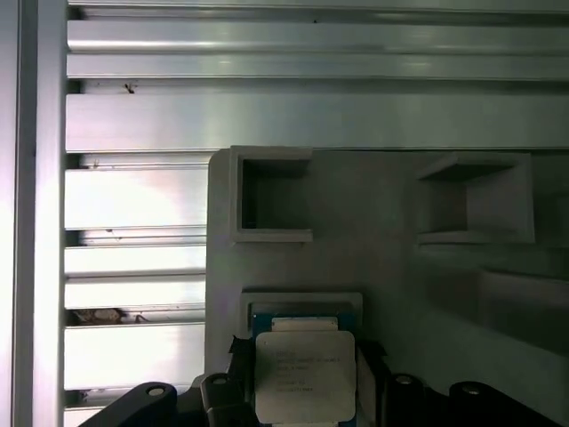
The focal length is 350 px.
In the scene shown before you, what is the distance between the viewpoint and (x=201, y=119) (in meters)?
0.185

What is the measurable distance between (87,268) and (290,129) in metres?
0.127

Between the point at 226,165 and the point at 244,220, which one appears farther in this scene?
the point at 226,165

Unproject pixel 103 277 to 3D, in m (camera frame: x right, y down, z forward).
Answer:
(-0.092, 0.030, 0.180)

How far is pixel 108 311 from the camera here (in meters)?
0.180

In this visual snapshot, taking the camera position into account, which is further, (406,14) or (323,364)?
(406,14)

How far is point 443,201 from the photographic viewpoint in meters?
0.184

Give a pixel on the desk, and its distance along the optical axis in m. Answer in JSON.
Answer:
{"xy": [311, 116], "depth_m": 0.188}

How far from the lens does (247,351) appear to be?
0.463ft

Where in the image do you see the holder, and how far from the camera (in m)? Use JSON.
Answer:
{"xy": [373, 223], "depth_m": 0.181}

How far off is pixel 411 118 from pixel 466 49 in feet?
0.176

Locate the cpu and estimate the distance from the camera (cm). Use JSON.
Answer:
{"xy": [304, 382], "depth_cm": 14.8}

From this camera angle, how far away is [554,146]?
7.70 inches

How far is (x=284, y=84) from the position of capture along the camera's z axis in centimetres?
19.1

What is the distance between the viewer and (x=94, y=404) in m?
0.174

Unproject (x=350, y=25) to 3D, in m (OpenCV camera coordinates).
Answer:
(0.038, -0.107, 0.194)

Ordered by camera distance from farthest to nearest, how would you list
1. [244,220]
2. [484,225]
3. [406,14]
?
[406,14] > [484,225] > [244,220]

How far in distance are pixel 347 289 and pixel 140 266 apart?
10.6 cm

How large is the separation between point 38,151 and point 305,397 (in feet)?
0.581

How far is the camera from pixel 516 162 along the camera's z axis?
14.8 centimetres
